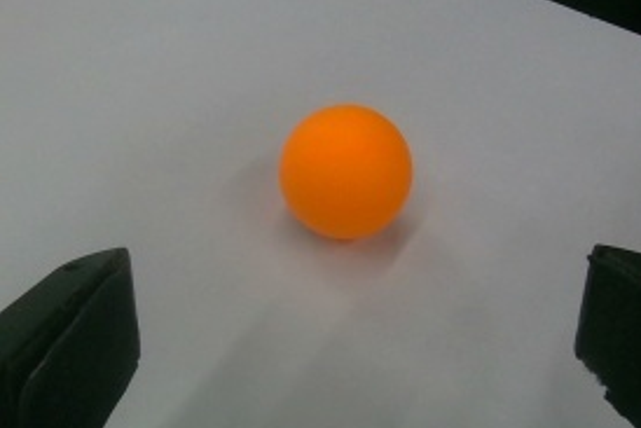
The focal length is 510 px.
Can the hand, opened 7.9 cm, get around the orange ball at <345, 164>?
yes
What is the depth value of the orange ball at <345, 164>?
13.6 cm
